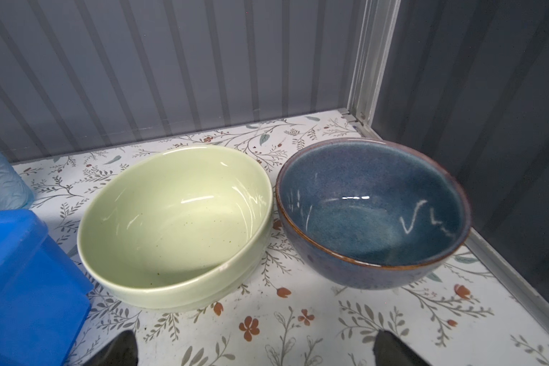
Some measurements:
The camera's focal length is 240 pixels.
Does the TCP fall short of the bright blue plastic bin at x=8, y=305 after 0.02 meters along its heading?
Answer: yes
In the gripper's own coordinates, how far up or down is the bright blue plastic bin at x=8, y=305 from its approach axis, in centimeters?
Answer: 2.5 centimeters down
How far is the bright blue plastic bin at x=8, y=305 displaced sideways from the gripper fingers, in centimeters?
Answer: 14.5 centimeters left
